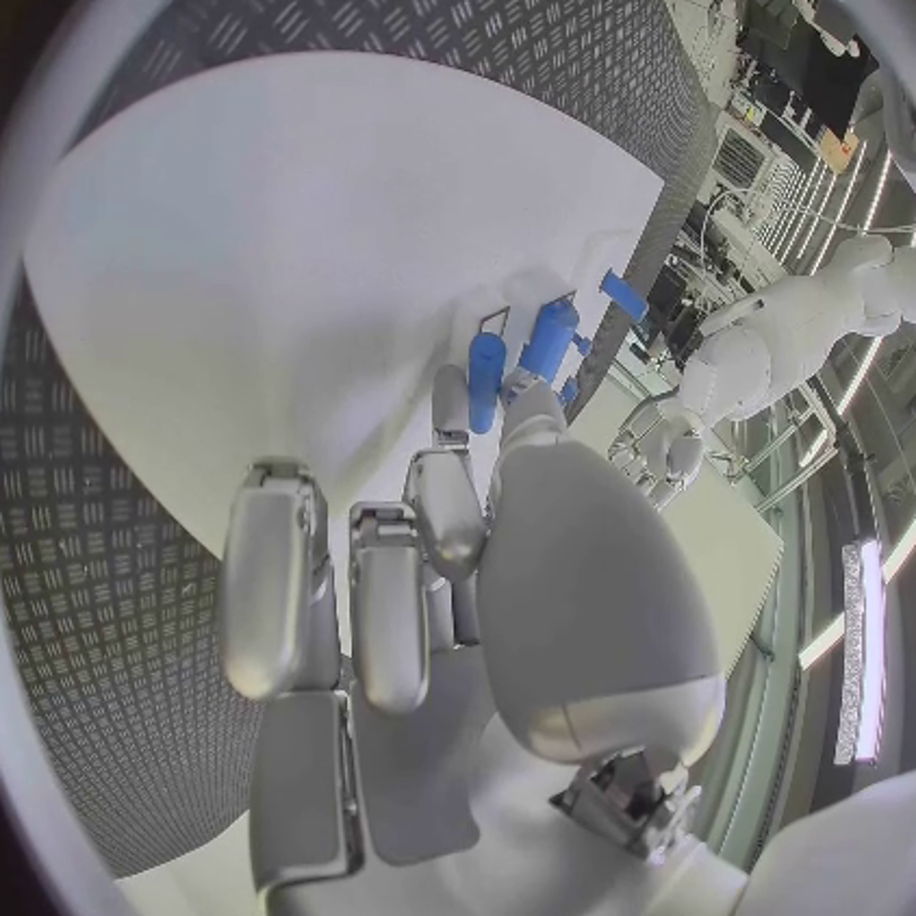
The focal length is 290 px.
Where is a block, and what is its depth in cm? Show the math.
Position in the image: (554, 335)
Edge pixels: (533, 330), (569, 345)
Size in pixels = √((569 − 533)² + (345 − 330)²) = 39 px
Physical size ≈ 1.9 cm
Distance = focal length × physical size ÷ size in pixels = 290 × 1.9 ÷ 39 = 14.1 cm
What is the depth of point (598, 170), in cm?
12.5
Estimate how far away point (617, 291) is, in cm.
21.3
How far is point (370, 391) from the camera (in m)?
0.10
